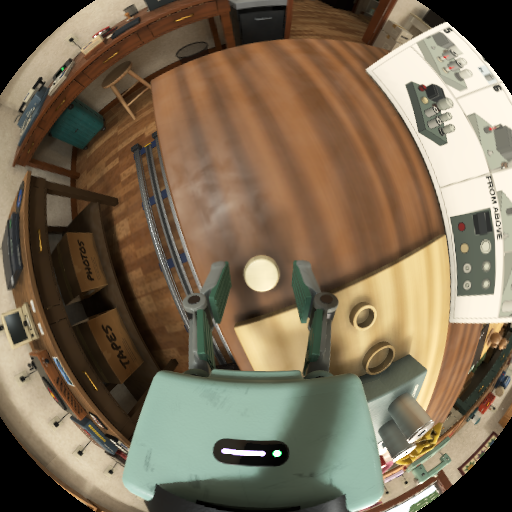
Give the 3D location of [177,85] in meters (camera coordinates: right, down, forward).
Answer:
(-0.109, -0.238, 0.157)

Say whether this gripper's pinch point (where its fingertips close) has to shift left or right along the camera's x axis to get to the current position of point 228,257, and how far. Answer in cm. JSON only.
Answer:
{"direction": "left", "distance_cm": 3.0}

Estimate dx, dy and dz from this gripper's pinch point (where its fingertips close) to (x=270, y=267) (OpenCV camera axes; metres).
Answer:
(0.008, -0.011, 0.016)

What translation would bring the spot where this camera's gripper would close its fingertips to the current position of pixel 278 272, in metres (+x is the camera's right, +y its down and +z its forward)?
(0.015, -0.006, 0.018)

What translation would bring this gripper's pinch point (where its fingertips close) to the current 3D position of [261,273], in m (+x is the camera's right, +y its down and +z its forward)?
(0.001, -0.006, 0.017)

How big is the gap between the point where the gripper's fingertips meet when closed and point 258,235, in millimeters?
52

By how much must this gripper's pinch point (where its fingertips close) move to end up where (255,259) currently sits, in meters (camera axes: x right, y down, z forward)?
(-0.004, -0.017, 0.017)

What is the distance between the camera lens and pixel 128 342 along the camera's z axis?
0.897 m

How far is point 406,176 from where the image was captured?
0.154m

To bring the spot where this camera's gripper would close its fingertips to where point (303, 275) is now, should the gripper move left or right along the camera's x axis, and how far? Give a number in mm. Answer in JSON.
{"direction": "right", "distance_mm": 28}

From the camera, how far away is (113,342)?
0.777m

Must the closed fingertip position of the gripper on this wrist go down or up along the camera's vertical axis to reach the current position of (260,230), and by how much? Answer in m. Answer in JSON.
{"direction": "up", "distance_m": 0.044}

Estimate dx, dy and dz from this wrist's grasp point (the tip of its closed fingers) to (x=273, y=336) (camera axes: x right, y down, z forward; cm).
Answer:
(1.3, 5.8, 2.9)

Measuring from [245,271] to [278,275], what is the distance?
0.092ft

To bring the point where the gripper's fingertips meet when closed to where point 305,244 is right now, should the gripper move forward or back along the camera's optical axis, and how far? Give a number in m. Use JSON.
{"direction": "forward", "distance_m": 0.033}

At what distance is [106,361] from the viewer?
66.1cm

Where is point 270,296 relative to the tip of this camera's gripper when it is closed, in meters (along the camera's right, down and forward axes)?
(0.010, 0.019, 0.038)

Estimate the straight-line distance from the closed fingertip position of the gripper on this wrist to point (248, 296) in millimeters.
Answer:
45

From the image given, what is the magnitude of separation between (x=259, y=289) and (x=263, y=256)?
1.12 inches
